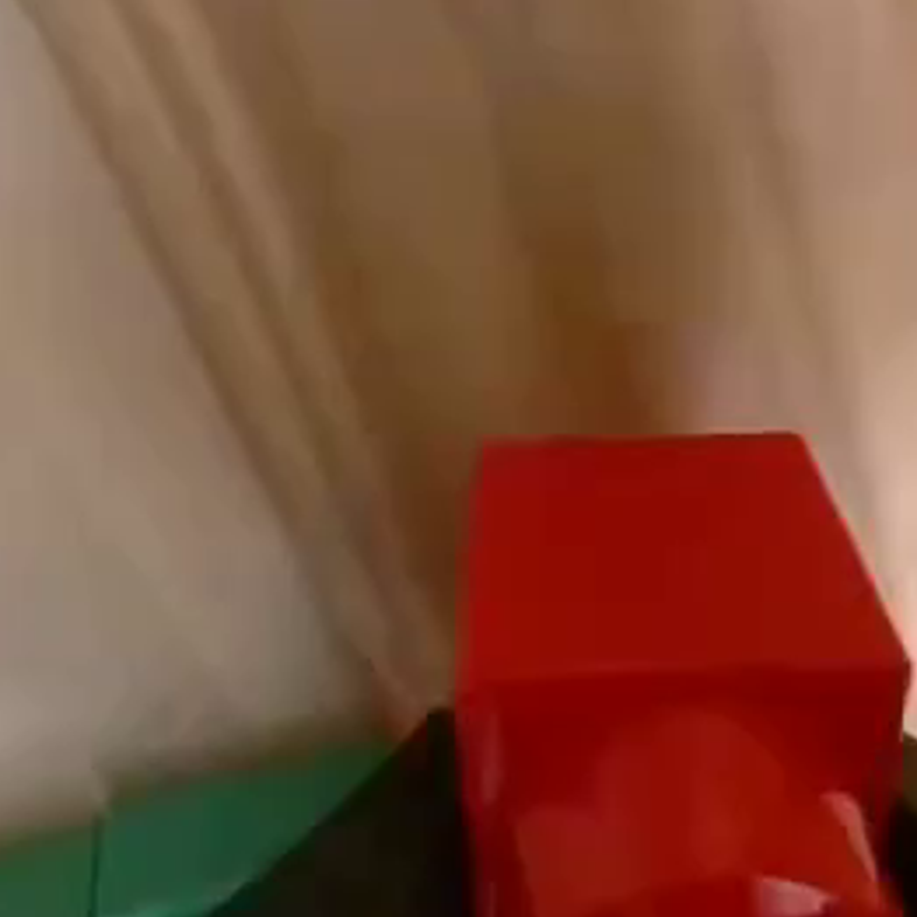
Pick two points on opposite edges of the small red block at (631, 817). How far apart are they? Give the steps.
Actual span ≈ 3.0 cm
Endpoints: (467, 826), (889, 803)
Span in pixels = √((889 − 467)² + (826 − 803)²) = 423 px
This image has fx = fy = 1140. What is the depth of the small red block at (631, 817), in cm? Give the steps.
Distance from the camera = focal length × actual span ÷ span in pixels = 1140 × 3.0 ÷ 423 = 8.1 cm
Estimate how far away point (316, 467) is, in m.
0.119
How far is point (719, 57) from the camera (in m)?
0.112
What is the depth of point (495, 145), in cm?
11.0
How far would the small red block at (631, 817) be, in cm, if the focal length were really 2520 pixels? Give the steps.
Distance from the camera = focal length × actual span ÷ span in pixels = 2520 × 3.0 ÷ 423 = 17.9 cm
